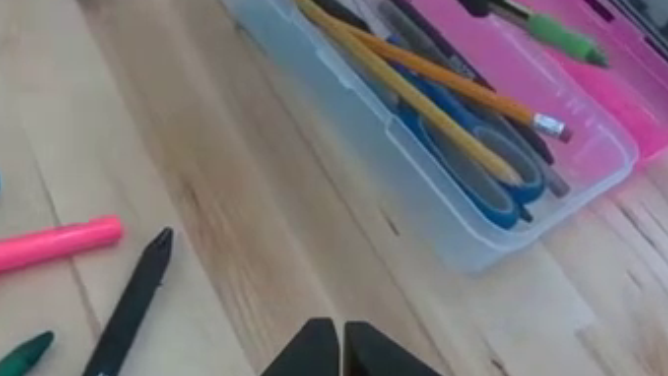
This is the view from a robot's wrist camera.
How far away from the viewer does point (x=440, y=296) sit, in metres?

0.275

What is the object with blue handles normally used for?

It is a pair of scissors, normally used for cutting things like paper.

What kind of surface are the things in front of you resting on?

A light wooden surface

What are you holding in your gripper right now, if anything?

You aren't holding anything in your gripper.

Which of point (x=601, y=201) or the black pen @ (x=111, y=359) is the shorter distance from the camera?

black pen @ (x=111, y=359)

